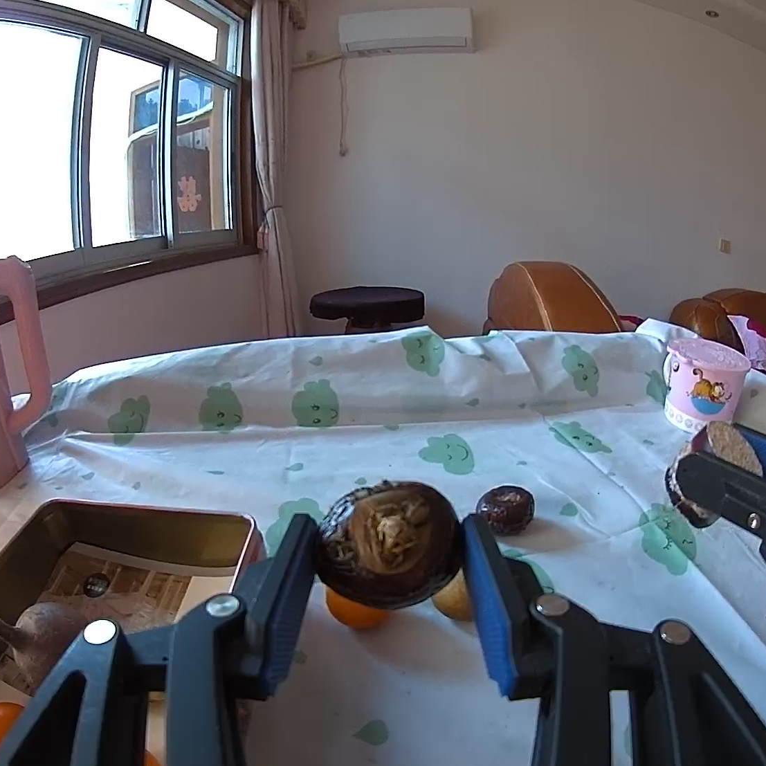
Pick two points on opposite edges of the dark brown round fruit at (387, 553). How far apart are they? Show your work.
Actual span ≈ 3.4 cm
Opposite edges: (386, 609), (390, 482)
Apparent span = √((390 − 386)² + (609 − 482)²) = 127 px
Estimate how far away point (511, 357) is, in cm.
43.2
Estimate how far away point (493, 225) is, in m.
2.214
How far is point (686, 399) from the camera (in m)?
0.362
